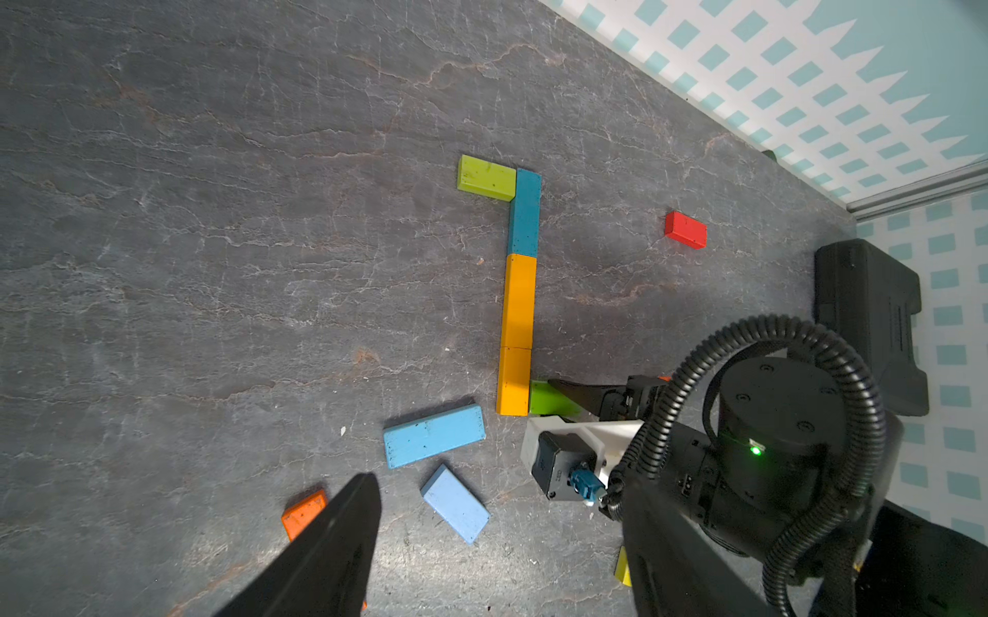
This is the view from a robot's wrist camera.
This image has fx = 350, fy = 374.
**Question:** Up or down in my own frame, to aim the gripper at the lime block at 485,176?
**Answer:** Move up.

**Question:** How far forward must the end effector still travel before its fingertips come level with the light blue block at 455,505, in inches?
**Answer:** It's 5.0 inches.

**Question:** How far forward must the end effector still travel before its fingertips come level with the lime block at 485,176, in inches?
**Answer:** It's 12.1 inches.

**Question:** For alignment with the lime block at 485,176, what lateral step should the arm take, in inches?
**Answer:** 0.5 inches to the left, approximately.

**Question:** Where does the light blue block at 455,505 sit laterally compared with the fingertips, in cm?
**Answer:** It's 3.7 centimeters to the left.

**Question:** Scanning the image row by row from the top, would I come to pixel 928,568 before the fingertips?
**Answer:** No.

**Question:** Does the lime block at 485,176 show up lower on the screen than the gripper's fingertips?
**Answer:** No.

